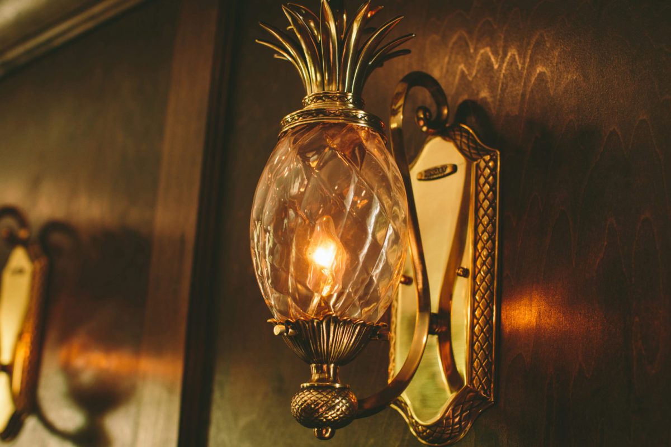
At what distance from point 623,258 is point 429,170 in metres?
0.23

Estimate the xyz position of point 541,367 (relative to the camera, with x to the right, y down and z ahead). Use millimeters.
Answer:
(198, 139, 535)

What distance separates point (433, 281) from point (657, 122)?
27 cm

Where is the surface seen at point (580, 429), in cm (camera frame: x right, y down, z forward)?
(22, 18, 50)

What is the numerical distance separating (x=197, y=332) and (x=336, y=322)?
517 millimetres

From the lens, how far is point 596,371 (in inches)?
19.4

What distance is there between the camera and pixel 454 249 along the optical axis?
610mm

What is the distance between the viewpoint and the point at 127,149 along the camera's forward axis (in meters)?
1.16

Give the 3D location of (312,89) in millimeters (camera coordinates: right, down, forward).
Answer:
(-21, -123, 511)

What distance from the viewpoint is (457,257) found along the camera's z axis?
0.61 meters

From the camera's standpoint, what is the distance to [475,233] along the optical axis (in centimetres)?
60

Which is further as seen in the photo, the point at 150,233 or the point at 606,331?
the point at 150,233

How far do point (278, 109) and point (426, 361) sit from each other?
50 centimetres

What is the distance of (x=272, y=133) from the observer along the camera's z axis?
0.92m

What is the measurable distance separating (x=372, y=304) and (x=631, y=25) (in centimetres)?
36

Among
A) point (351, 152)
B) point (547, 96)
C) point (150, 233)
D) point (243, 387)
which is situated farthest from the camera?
point (150, 233)

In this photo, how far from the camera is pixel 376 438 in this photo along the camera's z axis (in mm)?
670

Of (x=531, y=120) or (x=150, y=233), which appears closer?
(x=531, y=120)

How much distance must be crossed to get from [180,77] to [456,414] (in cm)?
79

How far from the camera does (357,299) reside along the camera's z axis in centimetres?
46

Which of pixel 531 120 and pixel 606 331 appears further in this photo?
pixel 531 120

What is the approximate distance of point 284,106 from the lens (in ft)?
3.00

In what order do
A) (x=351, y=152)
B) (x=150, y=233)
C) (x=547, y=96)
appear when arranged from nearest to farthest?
1. (x=351, y=152)
2. (x=547, y=96)
3. (x=150, y=233)
